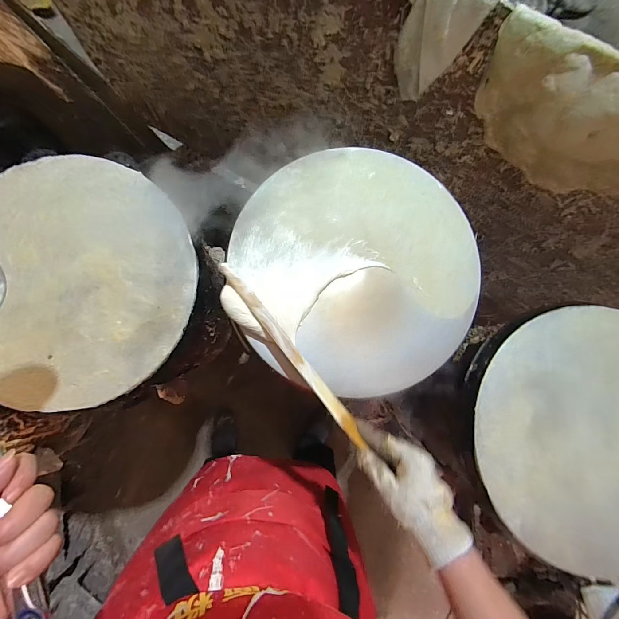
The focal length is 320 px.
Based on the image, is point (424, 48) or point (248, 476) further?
point (248, 476)

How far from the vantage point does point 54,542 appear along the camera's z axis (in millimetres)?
244

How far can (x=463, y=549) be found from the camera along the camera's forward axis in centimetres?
34.2

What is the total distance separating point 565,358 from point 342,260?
0.369 meters

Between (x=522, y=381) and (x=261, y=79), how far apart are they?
81.9 centimetres

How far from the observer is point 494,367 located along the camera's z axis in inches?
19.14

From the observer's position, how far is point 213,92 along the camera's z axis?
898 mm

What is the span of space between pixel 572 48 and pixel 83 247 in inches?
28.54

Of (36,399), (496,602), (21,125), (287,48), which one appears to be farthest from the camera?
(21,125)

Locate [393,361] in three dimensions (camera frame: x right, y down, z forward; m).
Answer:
(0.122, 0.076, 0.470)

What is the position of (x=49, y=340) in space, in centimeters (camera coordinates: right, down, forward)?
(-38.0, 4.5, 47.2)

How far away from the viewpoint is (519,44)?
0.424m

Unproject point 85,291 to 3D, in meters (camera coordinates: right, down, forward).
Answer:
(-0.335, -0.028, 0.483)

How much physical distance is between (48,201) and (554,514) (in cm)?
88.5

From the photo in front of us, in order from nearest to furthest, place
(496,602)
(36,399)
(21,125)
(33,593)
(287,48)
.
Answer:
(33,593) < (496,602) < (36,399) < (287,48) < (21,125)

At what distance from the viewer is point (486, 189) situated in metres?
0.684

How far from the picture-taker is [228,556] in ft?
1.216

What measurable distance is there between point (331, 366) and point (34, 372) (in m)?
0.431

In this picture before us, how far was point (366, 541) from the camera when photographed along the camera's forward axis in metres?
1.346

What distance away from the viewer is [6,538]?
226 mm

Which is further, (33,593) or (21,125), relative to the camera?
(21,125)

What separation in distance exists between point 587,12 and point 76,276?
2.548 m

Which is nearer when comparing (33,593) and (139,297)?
(33,593)
